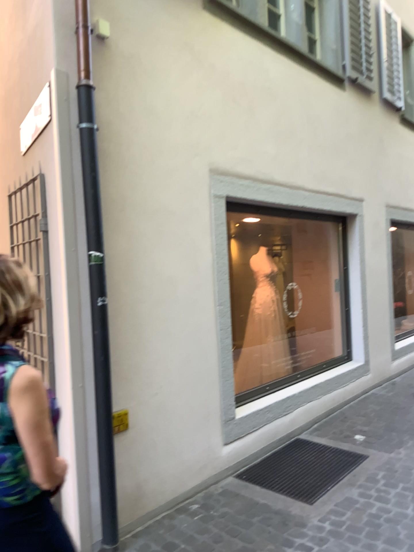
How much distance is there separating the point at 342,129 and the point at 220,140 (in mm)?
2073

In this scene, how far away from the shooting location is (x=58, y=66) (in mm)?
2445

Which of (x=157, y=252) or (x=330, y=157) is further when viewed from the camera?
(x=330, y=157)

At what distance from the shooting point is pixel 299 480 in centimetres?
317

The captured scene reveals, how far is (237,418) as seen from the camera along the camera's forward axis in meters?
3.50

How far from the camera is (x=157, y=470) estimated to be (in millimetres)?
2838

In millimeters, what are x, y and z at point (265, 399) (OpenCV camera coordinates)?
(492, 1068, 3902)

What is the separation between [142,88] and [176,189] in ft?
2.17

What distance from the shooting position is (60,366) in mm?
2604

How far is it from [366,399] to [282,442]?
1.48 metres

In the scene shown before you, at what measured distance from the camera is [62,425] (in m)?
2.63

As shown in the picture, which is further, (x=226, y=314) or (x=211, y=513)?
(x=226, y=314)

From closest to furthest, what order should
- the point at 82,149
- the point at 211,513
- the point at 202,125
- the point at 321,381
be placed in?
the point at 82,149
the point at 211,513
the point at 202,125
the point at 321,381

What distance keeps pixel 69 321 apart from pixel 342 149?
361 cm

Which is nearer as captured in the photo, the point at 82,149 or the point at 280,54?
the point at 82,149

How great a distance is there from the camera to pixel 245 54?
367 cm

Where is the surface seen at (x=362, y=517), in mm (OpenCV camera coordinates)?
(911, 1435, 2686)

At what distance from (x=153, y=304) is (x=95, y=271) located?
0.55m

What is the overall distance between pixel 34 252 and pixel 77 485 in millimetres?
1525

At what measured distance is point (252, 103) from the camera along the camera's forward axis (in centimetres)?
372

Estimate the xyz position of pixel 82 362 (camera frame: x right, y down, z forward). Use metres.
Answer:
(-0.67, 0.47, 2.44)

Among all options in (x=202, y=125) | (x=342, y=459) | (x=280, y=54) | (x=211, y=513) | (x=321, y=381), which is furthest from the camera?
(x=321, y=381)

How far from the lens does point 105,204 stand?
2625 mm
